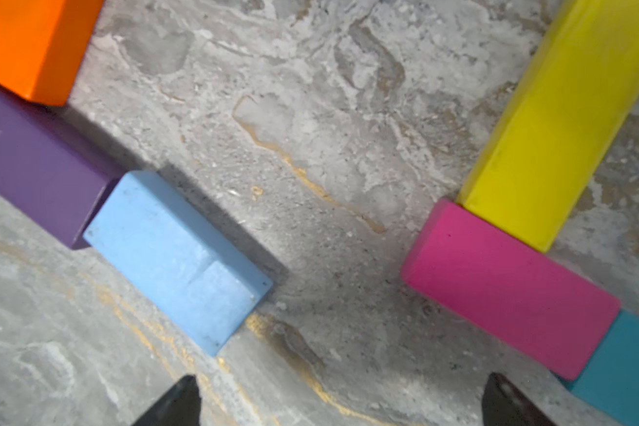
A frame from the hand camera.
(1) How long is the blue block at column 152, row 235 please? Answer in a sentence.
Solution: The physical length of the blue block at column 152, row 235 comes to roughly 2.4 in.
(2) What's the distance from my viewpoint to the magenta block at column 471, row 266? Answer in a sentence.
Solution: In this image, the depth of the magenta block at column 471, row 266 is roughly 4.0 in.
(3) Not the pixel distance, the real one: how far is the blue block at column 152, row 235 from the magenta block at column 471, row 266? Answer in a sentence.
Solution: The direct distance between the blue block at column 152, row 235 and the magenta block at column 471, row 266 works out to 4.1 in.
